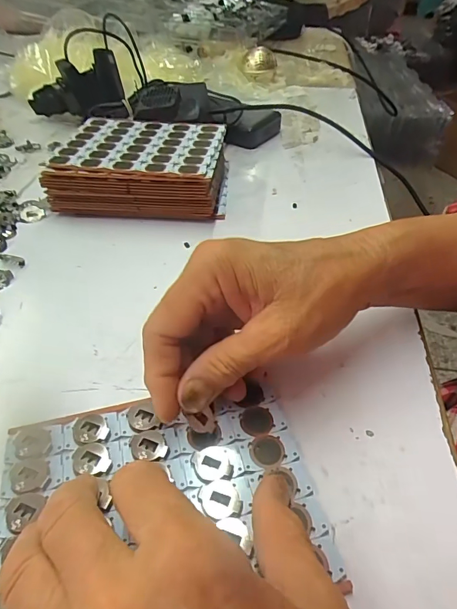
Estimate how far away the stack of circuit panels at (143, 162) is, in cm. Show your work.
Opposite edges: (42, 169), (224, 178)
Physical span ≈ 18.1 cm
Span in pixels = √((224 − 42)² + (178 − 169)²) = 182 px
Focal length ≈ 410 px
Depth = focal length × physical span ÷ span in pixels = 410 × 18.1 ÷ 182 = 40.8 cm
